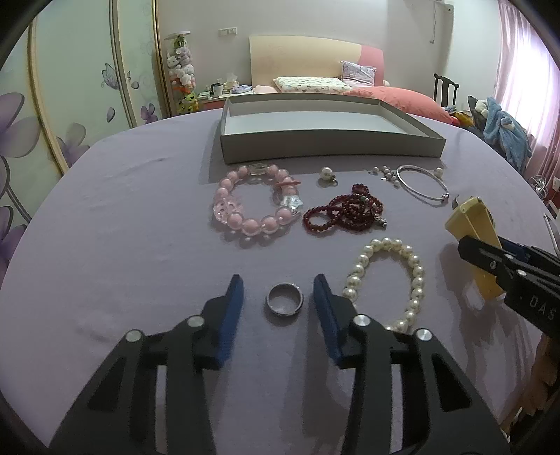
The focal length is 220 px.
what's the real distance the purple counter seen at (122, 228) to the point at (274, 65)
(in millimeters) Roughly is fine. roughly 2133mm
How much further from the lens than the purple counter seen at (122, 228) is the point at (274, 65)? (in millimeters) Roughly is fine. 1463mm behind.
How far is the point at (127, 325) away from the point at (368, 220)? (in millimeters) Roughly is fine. That's roughly 192mm.
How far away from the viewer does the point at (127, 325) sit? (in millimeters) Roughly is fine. Roughly 103mm from the viewpoint.
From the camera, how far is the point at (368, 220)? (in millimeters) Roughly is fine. It's about 161mm away.
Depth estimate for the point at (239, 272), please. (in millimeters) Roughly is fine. I'd say 134mm.
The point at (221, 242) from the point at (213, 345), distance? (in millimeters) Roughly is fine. Just about 90mm.
